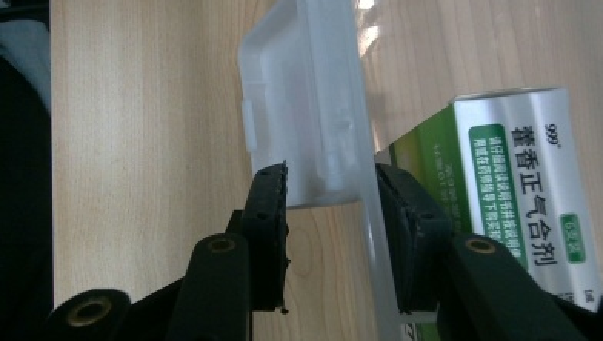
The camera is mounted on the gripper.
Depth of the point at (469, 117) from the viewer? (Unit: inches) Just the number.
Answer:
3.3
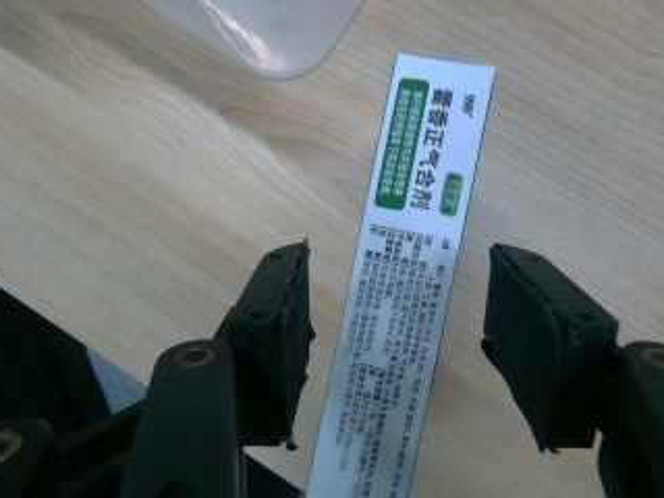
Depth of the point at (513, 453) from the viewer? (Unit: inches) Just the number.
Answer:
8.0
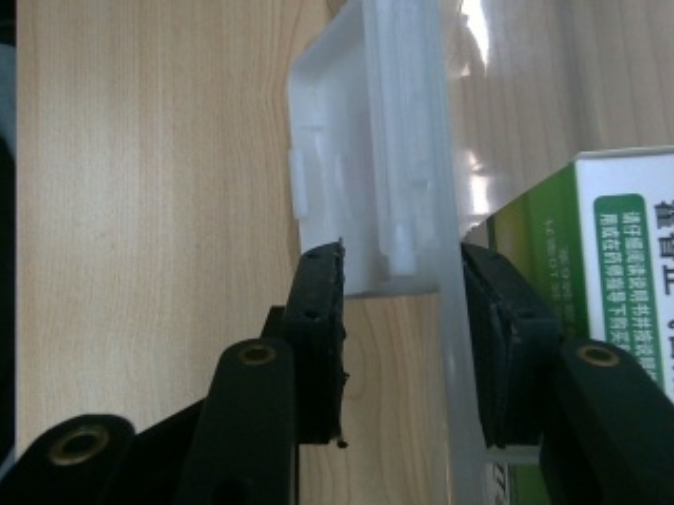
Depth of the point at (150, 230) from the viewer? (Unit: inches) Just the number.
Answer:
7.3
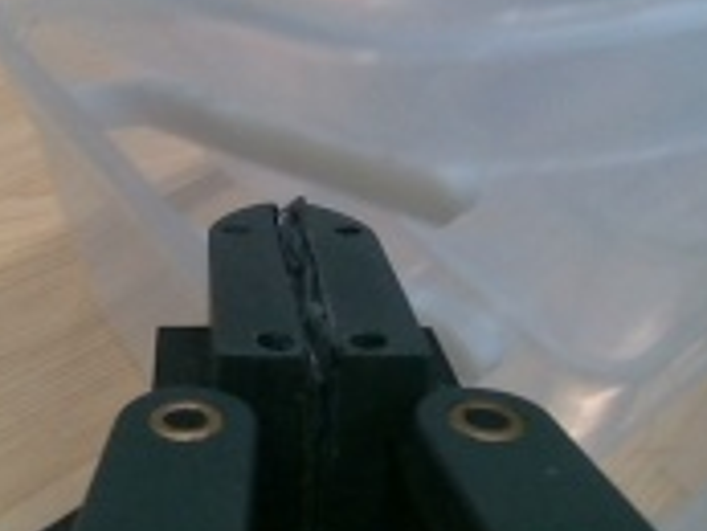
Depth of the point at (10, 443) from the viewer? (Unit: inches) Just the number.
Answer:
9.3
